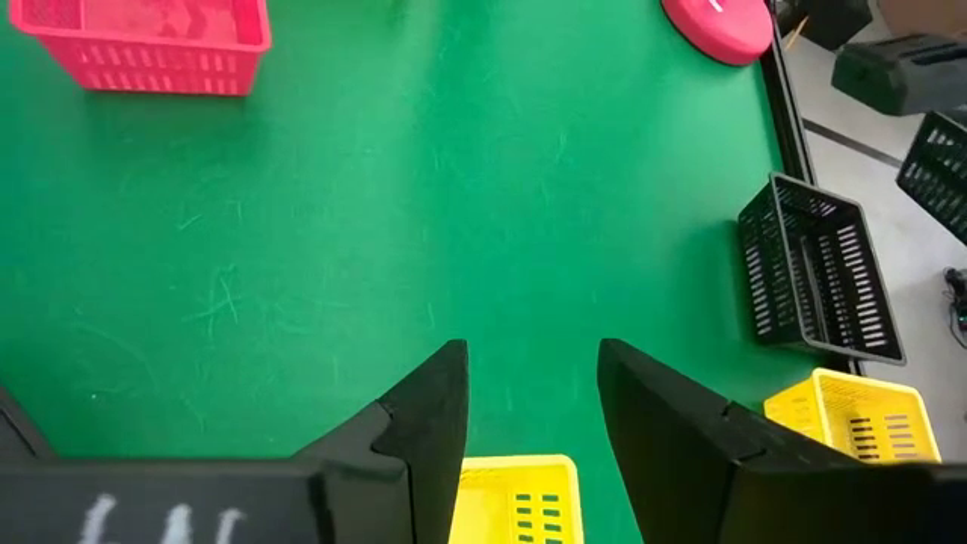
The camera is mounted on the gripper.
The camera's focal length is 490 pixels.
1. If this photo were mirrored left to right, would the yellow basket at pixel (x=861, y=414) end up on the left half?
yes
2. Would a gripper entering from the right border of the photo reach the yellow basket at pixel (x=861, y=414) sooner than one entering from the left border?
yes
